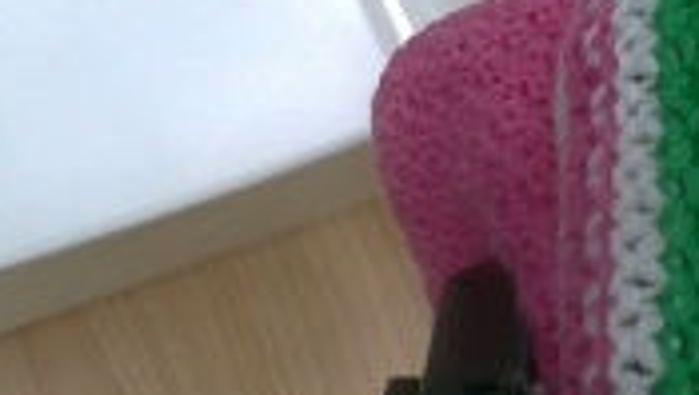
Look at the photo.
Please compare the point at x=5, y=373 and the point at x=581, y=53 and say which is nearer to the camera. The point at x=581, y=53
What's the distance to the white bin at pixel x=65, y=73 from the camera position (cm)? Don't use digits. Thirty-three centimetres
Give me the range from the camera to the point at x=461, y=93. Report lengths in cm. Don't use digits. Eleven centimetres
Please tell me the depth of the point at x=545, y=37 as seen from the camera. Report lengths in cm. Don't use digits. Ten centimetres
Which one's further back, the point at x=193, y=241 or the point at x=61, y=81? The point at x=61, y=81
